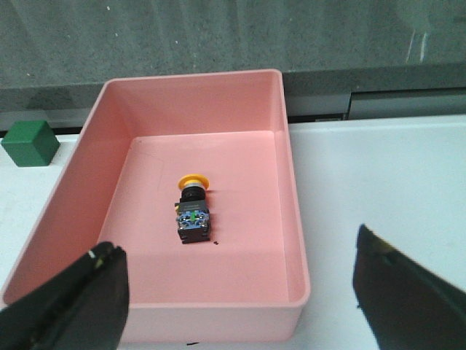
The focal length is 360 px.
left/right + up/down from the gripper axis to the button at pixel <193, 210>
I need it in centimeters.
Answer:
left: 4.7 and down: 11.8
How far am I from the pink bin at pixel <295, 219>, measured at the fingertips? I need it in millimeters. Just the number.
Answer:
191
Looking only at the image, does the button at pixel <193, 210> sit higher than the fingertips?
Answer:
yes
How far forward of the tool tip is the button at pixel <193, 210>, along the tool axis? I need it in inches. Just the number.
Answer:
10.4
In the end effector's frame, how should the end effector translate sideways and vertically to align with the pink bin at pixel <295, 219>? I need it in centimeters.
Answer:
right: 5.0 and down: 7.6
